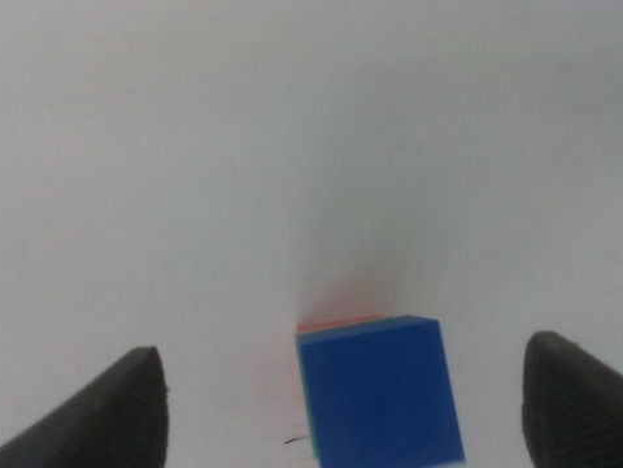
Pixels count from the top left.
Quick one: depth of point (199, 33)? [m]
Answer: That's 0.350 m.
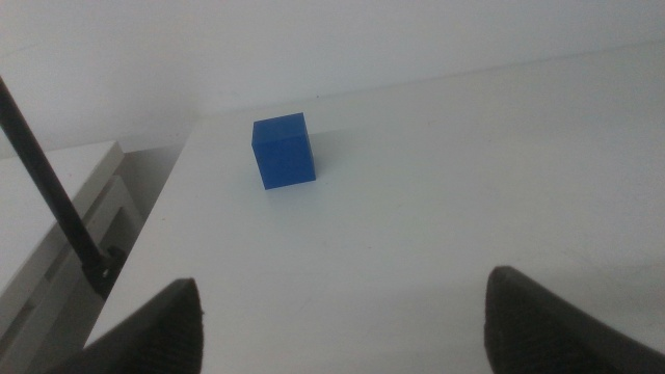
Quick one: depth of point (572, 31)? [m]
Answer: That's 0.577 m.
